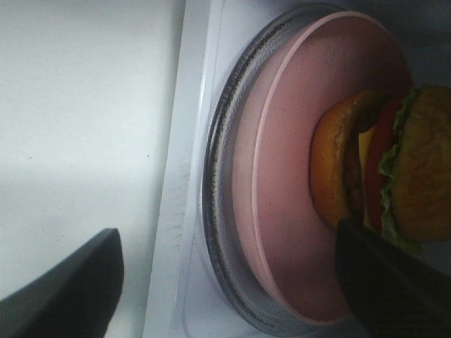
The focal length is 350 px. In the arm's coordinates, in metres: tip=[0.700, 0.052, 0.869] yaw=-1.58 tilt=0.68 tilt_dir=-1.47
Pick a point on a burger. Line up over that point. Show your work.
Burger: pixel (380, 170)
Going straight down, the gripper lands at: (92, 161)
Gap right in the image ~ 0.112 m
Gap up in the image ~ 0.003 m
Image right, in the arm's axes = (cos(yaw), sin(yaw)) = (cos(-1.58), sin(-1.58)) = (-0.009, -1.000)
Image up, in the arm's axes = (-sin(yaw), cos(yaw)) = (1.000, -0.009)
Move = gap right * image right + gap up * image up = 0.112 * (-0.009, -1.000) + 0.003 * (1.000, -0.009) = (0.002, -0.112) m
New position = tip + move = (0.700, 0.052) + (0.002, -0.112) = (0.702, -0.060) m
Length of the move = sqrt(0.002**2 + (-0.112)**2) = 0.112 m
Already lined up (within 0.02 m)? 0.112 >= 0.02, so no
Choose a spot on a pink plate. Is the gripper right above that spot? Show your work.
Pink plate: pixel (282, 177)
Going straight down, the gripper lands at: (92, 161)
Gap right in the image ~ 0.094 m
Gap up in the image ~ -0.012 m
Image right, in the arm's axes = (cos(yaw), sin(yaw)) = (cos(-1.58), sin(-1.58)) = (-0.009, -1.000)
Image up, in the arm's axes = (-sin(yaw), cos(yaw)) = (1.000, -0.009)
Move = gap right * image right + gap up * image up = 0.094 * (-0.009, -1.000) + (-0.012) * (1.000, -0.009) = (-0.013, -0.094) m
New position = tip + move = (0.700, 0.052) + (-0.013, -0.094) = (0.687, -0.042) m
Length of the move = sqrt((-0.013)**2 + (-0.094)**2) = 0.095 m
Lined up (within 0.02 m)? 0.095 >= 0.02, so no
